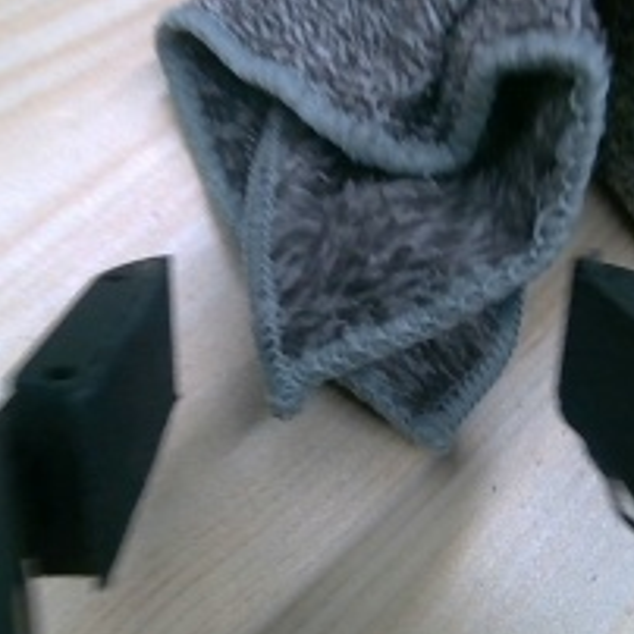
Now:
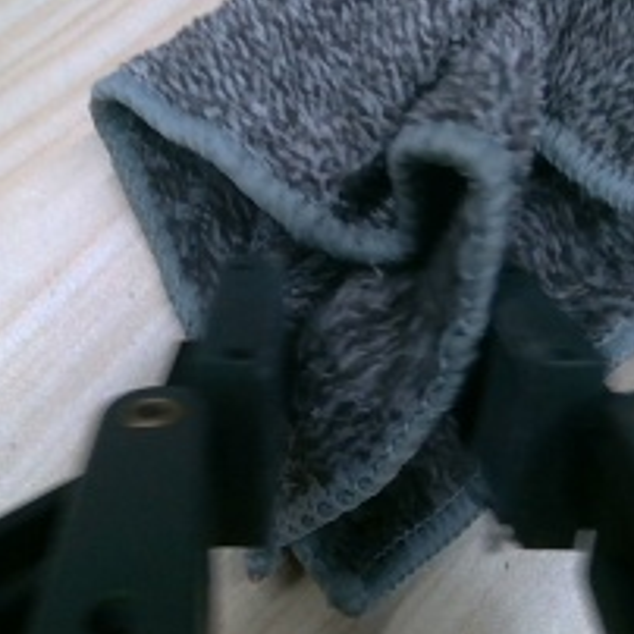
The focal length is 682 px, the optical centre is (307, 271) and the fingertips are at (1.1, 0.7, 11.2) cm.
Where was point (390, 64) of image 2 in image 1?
out of view
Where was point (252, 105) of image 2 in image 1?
[317, 48]
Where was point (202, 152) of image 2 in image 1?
[269, 86]
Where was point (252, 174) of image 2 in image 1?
[313, 104]
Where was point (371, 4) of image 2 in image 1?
out of view
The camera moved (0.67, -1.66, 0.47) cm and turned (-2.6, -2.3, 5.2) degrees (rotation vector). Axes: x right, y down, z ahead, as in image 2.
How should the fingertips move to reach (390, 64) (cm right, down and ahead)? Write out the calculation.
In image 1: out of view, so can't triangulate
Estimated depth: about 9.7 cm
Right of the camera = (x - centre x) * depth / focal length = (390 - 307) * 9.7 / 682 = 1.2 cm
Down from the camera = (y - centre y) * depth / focal length = (64 - 271) * 9.7 / 682 = -2.9 cm
Offset = (right, down, depth) - fingertips = (1.2, -2.9, 9.7) - (1.1, 0.7, 11.2) = (0.1, -3.6, -1.5) cm
Between the fingers? no
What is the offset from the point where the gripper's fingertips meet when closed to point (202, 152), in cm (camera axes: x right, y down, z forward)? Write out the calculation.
In image 1: (269, 86)
Lens distortion: small
With the camera's turn undone = (269, 86) rotated by (2.6, 2.3, -5.2) degrees = (278, 56)
Parallax in y = 56 - 152 = -96 px
Pixels from centre = 56 - 271 = -215 px
Depth = (focal length * move down - pixels from centre * move ahead) / parallax = (682 * (-1.66) - (-215) * 0.47) / (-96) = (-1132.12 - (-101.05)) / (-96) = -1031.07 / (-96) = 10.7 cm
Right of the camera = (x - centre x) * depth / focal length = (202 - 307) * 10.7 / 682 = -1.6 cm
Down from the camera = (y - centre y) * depth / focal length = (152 - 271) * 10.7 / 682 = -1.9 cm
Offset = (right, down, depth) - fingertips = (-1.6, -1.9, 10.7) - (1.1, 0.7, 11.2) = (-2.7, -2.6, -0.5) cm
Between the fingers? no
